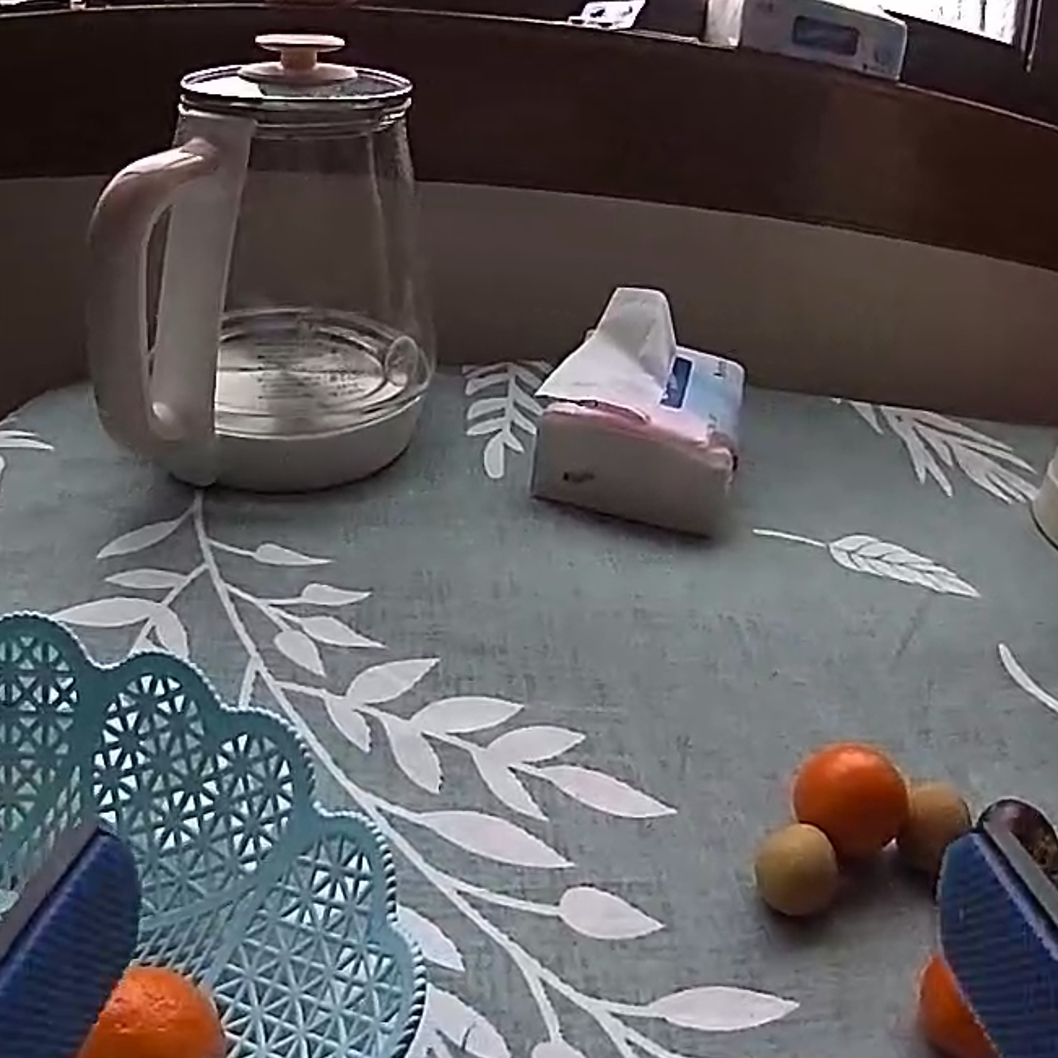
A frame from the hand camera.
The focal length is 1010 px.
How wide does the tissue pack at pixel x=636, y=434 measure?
The tissue pack at pixel x=636, y=434 is roughly 0.095 metres across.
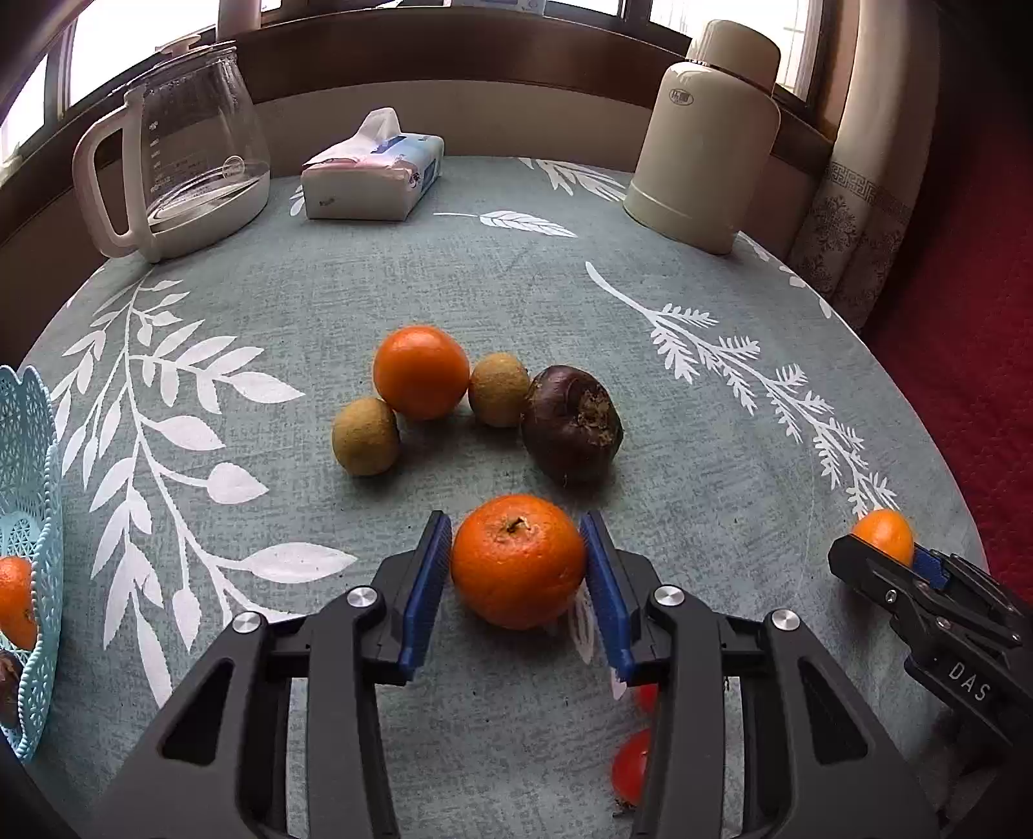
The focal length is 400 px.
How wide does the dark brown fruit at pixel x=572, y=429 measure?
The dark brown fruit at pixel x=572, y=429 is roughly 0.038 metres across.
